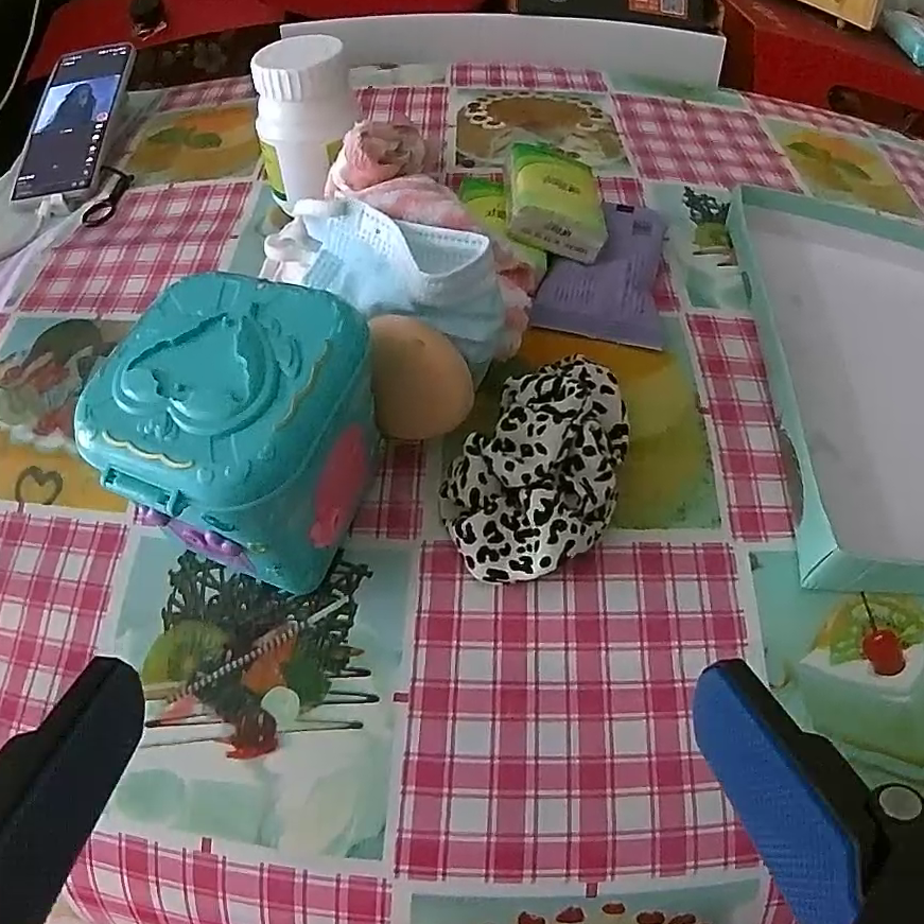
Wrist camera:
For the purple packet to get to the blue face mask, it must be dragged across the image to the left.
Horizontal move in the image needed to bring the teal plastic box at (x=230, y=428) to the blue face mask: right.
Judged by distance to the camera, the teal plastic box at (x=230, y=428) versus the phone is closer.
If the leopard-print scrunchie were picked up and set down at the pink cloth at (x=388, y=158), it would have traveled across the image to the left.
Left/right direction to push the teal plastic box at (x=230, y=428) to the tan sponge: right.
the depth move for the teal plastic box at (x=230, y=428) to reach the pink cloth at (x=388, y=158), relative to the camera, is farther
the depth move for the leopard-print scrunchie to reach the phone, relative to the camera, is farther
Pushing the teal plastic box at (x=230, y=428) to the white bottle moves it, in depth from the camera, farther
